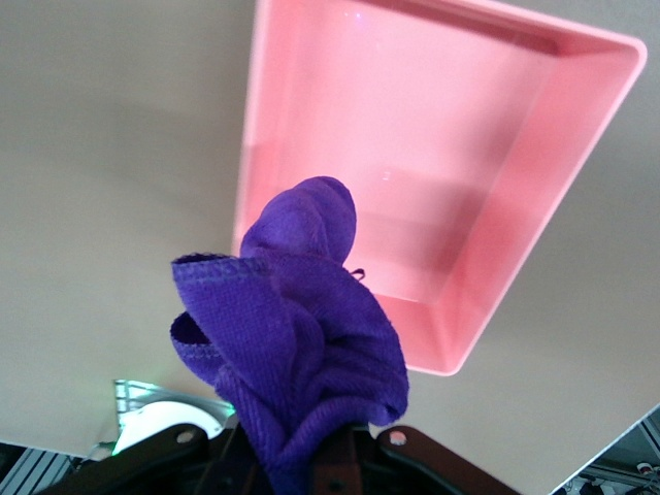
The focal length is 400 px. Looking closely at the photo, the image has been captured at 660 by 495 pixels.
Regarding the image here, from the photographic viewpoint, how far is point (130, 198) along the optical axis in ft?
1.429

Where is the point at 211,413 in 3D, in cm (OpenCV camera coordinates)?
(-19.5, 26.5, 64.2)

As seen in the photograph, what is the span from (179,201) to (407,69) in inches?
10.59

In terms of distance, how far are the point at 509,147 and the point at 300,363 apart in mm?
343

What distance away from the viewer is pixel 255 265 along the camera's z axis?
95 millimetres

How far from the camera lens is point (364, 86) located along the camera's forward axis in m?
0.354

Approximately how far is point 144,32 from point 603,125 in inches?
14.57

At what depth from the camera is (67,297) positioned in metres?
0.524

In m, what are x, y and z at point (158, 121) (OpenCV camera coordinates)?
(-0.170, -0.125, 0.386)

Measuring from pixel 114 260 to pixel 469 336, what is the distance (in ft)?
1.368

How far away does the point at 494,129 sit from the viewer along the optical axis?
367 mm

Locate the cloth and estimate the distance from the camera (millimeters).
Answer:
(299, 331), 114 millimeters

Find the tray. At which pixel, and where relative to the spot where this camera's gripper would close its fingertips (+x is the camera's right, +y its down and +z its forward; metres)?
(414, 124), offset (0.086, -0.176, 0.205)

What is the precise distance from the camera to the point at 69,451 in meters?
0.743

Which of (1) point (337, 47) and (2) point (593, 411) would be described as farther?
(2) point (593, 411)

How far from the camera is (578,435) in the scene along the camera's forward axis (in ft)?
1.970

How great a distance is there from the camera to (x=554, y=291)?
1.510 ft

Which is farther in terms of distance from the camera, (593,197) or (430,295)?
(430,295)
